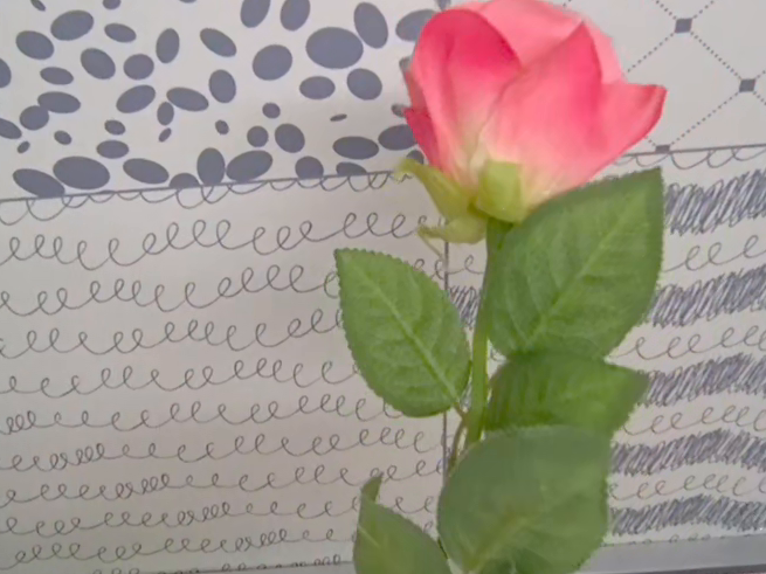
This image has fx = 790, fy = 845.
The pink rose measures 56 mm across.
